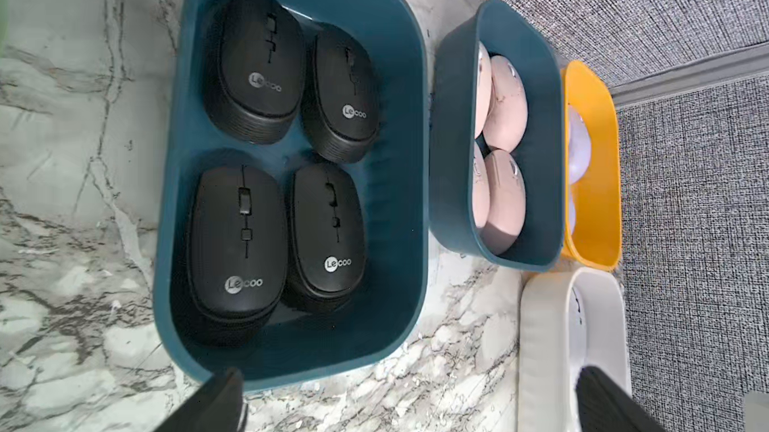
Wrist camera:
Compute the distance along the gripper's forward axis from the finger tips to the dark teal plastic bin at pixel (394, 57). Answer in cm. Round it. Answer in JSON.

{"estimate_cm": 26}

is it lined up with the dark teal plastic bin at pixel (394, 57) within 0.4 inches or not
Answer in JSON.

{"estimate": false}

